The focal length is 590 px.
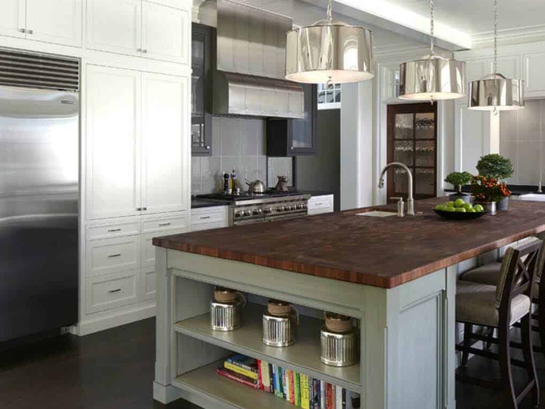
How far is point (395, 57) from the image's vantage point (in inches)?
321

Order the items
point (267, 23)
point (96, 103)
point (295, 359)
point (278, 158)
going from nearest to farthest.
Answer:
1. point (295, 359)
2. point (96, 103)
3. point (267, 23)
4. point (278, 158)

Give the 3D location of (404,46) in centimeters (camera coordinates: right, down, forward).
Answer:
(178, -212, 789)

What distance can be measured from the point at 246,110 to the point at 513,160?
384cm

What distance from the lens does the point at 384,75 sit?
8.35 m

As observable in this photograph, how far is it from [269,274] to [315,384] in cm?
60

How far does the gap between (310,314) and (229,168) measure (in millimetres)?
3679

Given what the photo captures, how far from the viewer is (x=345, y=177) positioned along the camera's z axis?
8.48 m

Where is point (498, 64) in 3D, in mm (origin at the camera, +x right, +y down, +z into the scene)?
(2804, -1737, 7233)

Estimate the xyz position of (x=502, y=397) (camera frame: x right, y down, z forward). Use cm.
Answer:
(129, 109, 322)

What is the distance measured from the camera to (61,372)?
3752 mm

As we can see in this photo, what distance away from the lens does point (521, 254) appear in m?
2.85

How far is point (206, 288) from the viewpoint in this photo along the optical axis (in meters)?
3.41

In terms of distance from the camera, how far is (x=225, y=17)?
19.1 feet

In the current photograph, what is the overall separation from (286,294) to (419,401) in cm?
75

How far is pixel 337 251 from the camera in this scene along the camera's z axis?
276 cm

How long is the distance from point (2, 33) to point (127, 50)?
0.99 m

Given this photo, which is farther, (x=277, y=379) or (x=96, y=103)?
(x=96, y=103)

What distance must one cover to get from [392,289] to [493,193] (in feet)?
8.60

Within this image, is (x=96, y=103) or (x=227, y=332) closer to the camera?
(x=227, y=332)

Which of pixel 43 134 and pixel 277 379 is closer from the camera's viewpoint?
pixel 277 379

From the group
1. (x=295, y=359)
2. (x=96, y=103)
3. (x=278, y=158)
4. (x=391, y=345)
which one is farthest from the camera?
(x=278, y=158)

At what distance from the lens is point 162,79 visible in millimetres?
5073
